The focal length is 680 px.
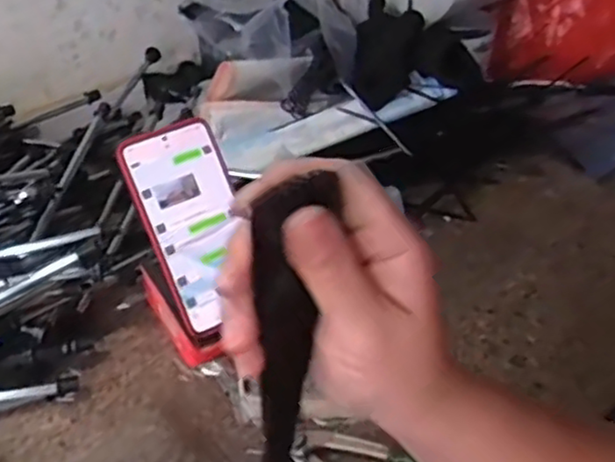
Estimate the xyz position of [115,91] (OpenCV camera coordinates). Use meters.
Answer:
(-0.248, -0.180, 0.860)

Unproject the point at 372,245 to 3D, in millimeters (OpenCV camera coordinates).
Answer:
(23, 5, 241)

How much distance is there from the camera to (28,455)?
52.4cm

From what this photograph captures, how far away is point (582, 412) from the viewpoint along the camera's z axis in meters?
0.552

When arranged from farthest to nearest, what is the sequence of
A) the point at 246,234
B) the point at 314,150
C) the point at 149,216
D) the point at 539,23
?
the point at 539,23, the point at 314,150, the point at 149,216, the point at 246,234

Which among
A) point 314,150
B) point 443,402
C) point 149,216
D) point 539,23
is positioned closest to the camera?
point 443,402

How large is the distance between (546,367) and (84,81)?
61.8 cm

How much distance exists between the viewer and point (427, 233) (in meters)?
0.690

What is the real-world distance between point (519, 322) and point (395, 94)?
11.84 inches

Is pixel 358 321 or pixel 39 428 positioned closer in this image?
pixel 358 321

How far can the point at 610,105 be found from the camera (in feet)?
3.383

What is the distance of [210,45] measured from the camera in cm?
84.9

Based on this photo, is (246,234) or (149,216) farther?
(149,216)

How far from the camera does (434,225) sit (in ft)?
2.307

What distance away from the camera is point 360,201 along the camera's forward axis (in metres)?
0.237

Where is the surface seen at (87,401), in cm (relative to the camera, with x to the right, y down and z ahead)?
(-18.4, 14.2, 56.2)

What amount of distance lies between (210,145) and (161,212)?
6.7 centimetres

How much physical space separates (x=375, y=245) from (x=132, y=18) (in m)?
0.698

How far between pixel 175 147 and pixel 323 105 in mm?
332

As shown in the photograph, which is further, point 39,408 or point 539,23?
point 539,23

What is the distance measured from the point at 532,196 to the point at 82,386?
0.498 meters

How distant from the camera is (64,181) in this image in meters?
0.642

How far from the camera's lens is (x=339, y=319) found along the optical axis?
0.235m
